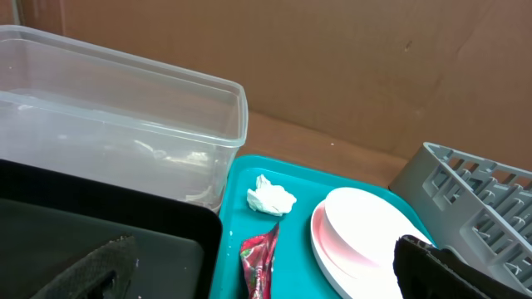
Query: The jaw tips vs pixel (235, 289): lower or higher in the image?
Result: In the image, the jaw tips appear higher than pixel (235, 289).
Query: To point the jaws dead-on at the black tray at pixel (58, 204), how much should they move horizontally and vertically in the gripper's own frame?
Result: You'd move 20.1 centimetres to the left and 8.9 centimetres down.
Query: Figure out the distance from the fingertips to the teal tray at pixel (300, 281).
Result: About 21.2 centimetres straight-line.
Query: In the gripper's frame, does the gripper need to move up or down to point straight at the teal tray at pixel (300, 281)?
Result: In gripper coordinates, pointing straight at the teal tray at pixel (300, 281) requires the gripper to move down.
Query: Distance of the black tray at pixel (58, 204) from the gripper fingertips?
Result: 26.0 centimetres from the fingertips.
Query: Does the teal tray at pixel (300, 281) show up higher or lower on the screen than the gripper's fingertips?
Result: The teal tray at pixel (300, 281) is lower in the image.
